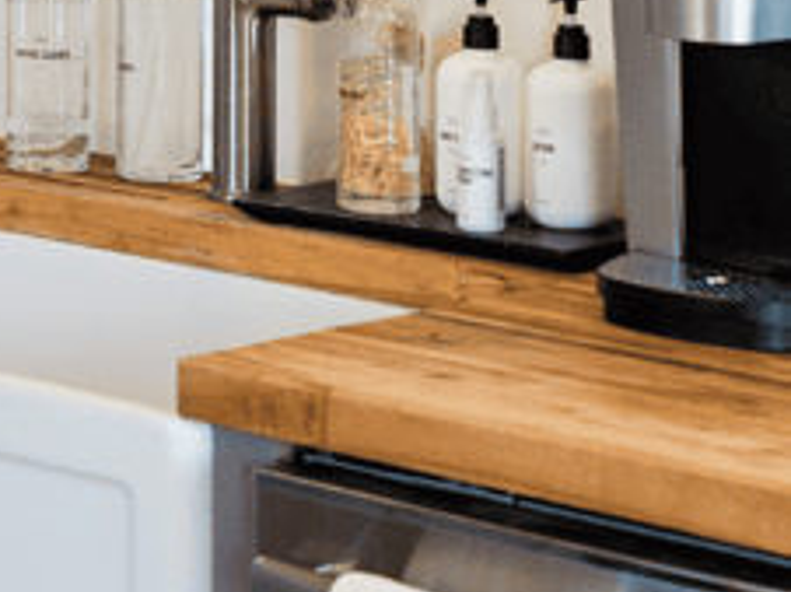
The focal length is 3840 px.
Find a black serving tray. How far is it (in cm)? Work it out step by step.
Position in the image: (439, 229)
Edges: (236, 201), (624, 250)
Span in the image = √((624 − 236)² + (250 − 201)²) = 391 px
True span ≈ 31.1 cm
Distance = focal length × true span ÷ span in the image = 3840 × 31.1 ÷ 391 = 305.4 cm
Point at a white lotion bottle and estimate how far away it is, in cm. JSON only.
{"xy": [572, 131], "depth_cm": 304.7}
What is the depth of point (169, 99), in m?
3.331
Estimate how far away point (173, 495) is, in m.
2.722
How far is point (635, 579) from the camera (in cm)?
253.0
